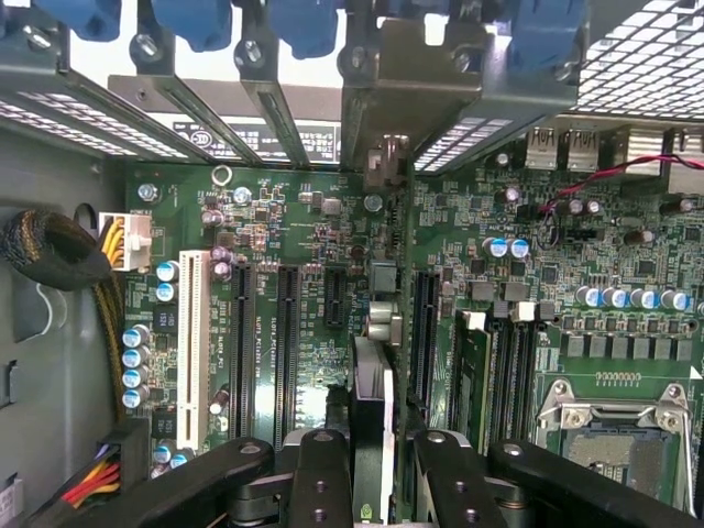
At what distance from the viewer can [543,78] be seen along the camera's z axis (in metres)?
0.085

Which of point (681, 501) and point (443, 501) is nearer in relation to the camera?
point (443, 501)

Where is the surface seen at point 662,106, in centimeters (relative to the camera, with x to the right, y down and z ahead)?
(10.7, -5.6, 14.7)

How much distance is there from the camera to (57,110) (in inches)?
4.39

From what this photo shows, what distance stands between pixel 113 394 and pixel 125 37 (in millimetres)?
168

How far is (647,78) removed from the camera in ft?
0.404

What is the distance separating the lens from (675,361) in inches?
8.03

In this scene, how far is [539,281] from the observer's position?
19.9 cm

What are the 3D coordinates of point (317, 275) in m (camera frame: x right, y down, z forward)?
(-0.015, 0.003, 0.196)

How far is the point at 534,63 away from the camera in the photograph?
0.080 m

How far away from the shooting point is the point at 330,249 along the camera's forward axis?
0.196m

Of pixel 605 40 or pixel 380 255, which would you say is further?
pixel 380 255

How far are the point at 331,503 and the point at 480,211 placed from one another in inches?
5.99

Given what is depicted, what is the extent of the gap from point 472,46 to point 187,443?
184 mm

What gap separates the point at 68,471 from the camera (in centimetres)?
16.9

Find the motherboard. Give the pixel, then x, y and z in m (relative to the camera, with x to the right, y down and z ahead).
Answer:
(483, 275), at (0.061, 0.003, 0.198)

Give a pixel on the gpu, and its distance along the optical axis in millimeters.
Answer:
(372,422), 117 millimeters

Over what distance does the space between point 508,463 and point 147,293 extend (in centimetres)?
16.4

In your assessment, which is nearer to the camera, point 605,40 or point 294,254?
point 605,40
